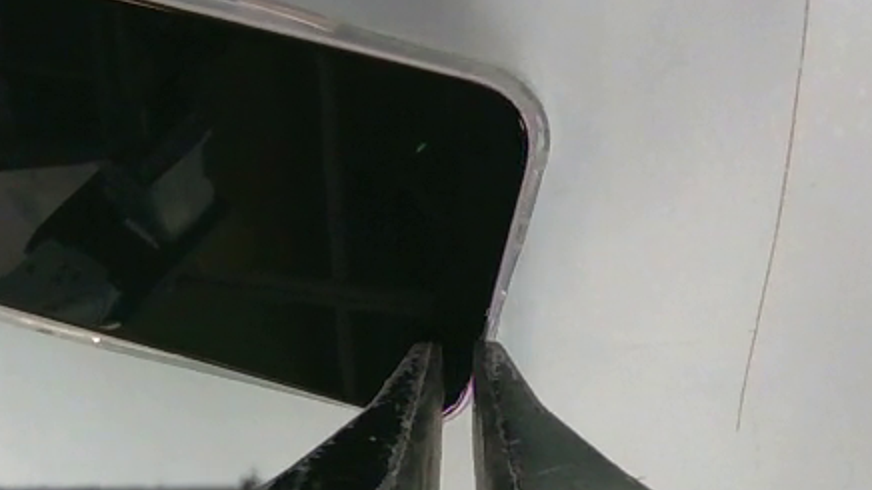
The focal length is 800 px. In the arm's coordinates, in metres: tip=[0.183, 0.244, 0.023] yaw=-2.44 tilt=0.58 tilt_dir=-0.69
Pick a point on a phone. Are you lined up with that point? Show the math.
Phone: at (73, 147)
Where the gripper would land: (453, 327)
Gap right in the picture ≈ -0.074 m
Gap up in the picture ≈ 0.035 m
Picture right, in the arm's axes = (cos(yaw), sin(yaw)) = (cos(-2.44), sin(-2.44)) = (-0.764, -0.645)
Picture up, in the arm's axes = (-sin(yaw), cos(yaw)) = (0.645, -0.764)
Move = gap right * picture right + gap up * picture up = -0.074 * (-0.764, -0.645) + 0.035 * (0.645, -0.764) = (0.079, 0.021) m
Goal = tip + move = (0.183, 0.244) + (0.079, 0.021) = (0.262, 0.265) m
Length of the move = sqrt(0.079^2 + 0.021^2) = 0.082 m
Lined up (within 0.02 m)? 0.082 >= 0.02, so no
